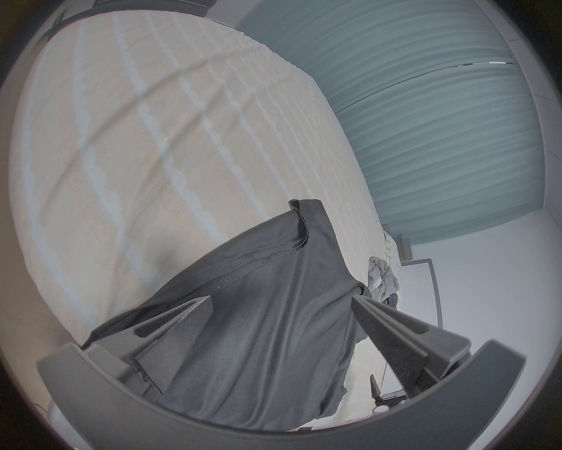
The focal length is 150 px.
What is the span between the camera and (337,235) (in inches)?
15.55

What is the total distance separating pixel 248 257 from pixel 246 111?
0.246m

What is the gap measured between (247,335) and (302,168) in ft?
1.056

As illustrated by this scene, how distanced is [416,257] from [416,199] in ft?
2.136

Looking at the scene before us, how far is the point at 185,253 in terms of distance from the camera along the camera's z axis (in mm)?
129

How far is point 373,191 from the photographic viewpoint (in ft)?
4.676

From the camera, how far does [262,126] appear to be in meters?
0.254

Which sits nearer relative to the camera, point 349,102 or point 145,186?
point 145,186

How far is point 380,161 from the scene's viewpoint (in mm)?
1234

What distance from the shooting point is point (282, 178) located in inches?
10.44

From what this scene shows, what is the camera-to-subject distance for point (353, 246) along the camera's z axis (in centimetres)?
48.3

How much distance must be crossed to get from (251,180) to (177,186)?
103 millimetres

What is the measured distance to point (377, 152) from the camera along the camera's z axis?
1.202 metres

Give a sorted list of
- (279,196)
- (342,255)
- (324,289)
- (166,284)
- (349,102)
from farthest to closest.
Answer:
(349,102) → (342,255) → (324,289) → (279,196) → (166,284)

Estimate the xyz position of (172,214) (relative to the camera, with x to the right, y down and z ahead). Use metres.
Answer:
(-0.104, -0.010, 0.127)

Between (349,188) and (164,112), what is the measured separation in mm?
643

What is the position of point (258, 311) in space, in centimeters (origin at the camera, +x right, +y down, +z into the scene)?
(-2.7, 10.6, 16.9)

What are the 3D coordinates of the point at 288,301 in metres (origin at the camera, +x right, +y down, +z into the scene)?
(0.012, 0.113, 0.210)

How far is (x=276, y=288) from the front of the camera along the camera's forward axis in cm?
19.9

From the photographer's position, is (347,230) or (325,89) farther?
(325,89)

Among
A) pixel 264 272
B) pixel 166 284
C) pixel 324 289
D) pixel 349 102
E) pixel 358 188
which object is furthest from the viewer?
pixel 349 102

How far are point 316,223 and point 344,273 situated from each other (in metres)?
0.174

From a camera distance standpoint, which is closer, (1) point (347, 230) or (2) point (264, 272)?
(2) point (264, 272)
